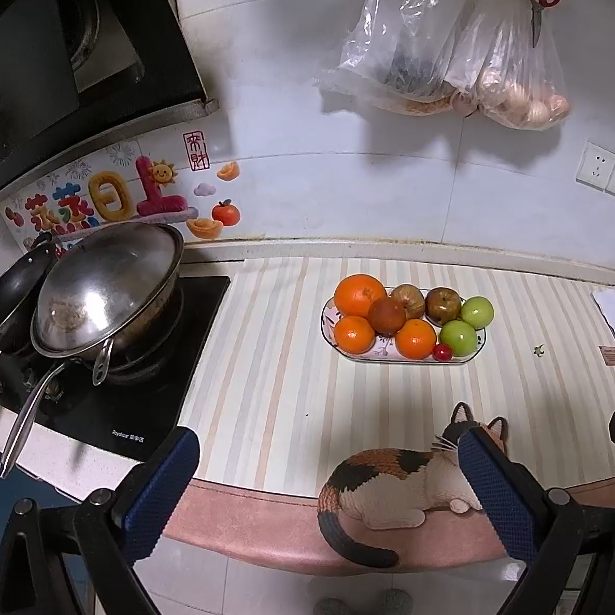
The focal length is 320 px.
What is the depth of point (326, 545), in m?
0.326
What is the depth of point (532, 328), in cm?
51.6
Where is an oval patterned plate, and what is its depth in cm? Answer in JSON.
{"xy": [473, 354], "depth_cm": 45.8}
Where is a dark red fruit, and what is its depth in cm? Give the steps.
Position in the image: (386, 316)
Edge pixels: (373, 302), (400, 329)
Span in pixels = sqrt((400 - 373)^2 + (329 - 302)^2) = 38 px
Physical span ≈ 5.4 cm
Distance = focal length * physical span / span in pixels = 320 * 5.4 / 38 = 45.5 cm
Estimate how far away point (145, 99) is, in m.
0.316
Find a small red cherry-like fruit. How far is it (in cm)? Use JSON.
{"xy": [443, 351], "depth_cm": 44.4}
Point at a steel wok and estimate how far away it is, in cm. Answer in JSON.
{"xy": [110, 293], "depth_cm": 37.2}
